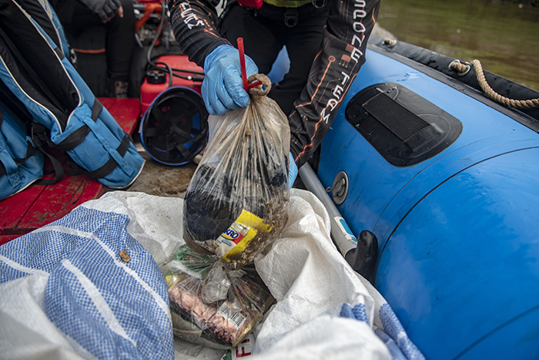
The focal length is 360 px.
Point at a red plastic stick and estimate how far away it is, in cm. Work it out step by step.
Pixel: (242, 63)
Endpoints: (239, 38), (246, 90)
Span in pixels = sqrt((246 - 239)**2 + (90 - 38)**2) = 52 px
Physical span ~ 9.1 cm
Depth = focal length * physical span / span in pixels = 360 * 9.1 / 52 = 63.0 cm
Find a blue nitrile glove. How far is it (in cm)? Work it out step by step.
Pixel: (225, 80)
Endpoints: (220, 114), (229, 45)
Span in pixels = sqrt((229 - 220)**2 + (114 - 45)**2) = 70 px
Physical span ~ 13.3 cm
Depth = focal length * physical span / span in pixels = 360 * 13.3 / 70 = 68.4 cm
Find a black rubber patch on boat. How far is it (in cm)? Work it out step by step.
Pixel: (402, 124)
Endpoints: (348, 102), (451, 142)
Span in pixels = sqrt((451 - 348)**2 + (142 - 102)**2) = 110 px
Physical span ~ 23.0 cm
Depth = focal length * physical span / span in pixels = 360 * 23.0 / 110 = 75.3 cm
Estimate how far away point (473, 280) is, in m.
0.509
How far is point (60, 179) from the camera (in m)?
0.950
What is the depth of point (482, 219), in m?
0.540
